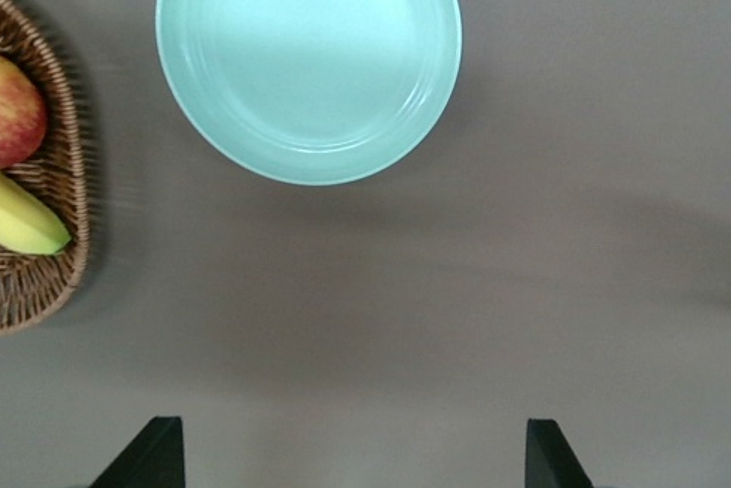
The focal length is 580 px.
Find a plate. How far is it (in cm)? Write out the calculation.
Position in the image: (310, 21)
Opposite edges: (156, 28), (461, 28)
Span in the image = 461 − 156 = 305 px
Real span ≈ 19.8 cm
Depth = focal length × real span / span in the image = 580 × 19.8 / 305 = 37.7 cm
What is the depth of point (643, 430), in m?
0.566
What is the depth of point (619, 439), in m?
0.570
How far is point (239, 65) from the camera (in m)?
0.402
